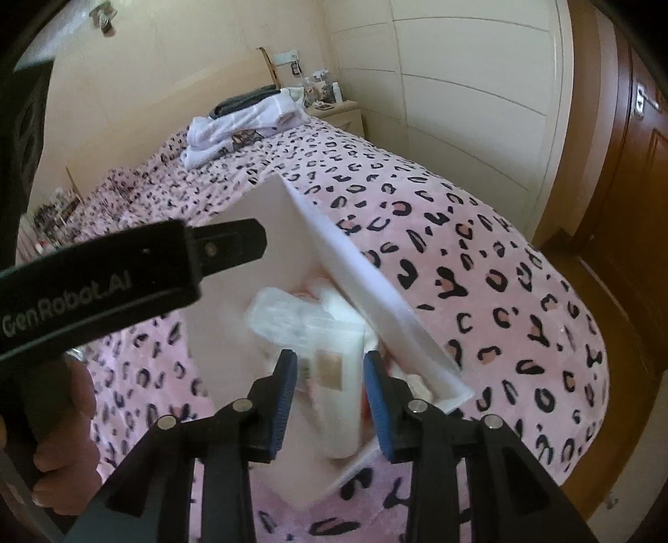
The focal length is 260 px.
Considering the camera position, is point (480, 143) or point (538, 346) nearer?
point (538, 346)

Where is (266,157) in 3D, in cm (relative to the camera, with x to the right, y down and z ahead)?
(-18.9, -39.6, 69.4)

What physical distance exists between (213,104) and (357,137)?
1.234 meters

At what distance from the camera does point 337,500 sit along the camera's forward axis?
195 millimetres

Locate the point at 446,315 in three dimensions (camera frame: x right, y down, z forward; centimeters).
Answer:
(14.3, 3.4, 28.6)

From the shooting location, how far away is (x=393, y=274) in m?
0.328

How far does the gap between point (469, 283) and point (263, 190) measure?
0.272 metres

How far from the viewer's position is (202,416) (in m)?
0.266

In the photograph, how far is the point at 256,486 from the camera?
20.9 centimetres

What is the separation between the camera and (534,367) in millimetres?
225

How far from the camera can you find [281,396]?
0.088 m

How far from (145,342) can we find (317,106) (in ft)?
5.498

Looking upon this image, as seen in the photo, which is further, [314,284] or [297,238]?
[314,284]

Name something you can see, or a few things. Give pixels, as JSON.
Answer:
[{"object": "container", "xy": [288, 322]}, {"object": "white tube", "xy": [338, 397]}]

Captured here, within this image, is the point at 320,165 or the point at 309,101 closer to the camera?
the point at 320,165

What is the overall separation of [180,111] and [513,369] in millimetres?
1970

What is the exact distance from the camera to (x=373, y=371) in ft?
0.339

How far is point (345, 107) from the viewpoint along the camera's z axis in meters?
1.341
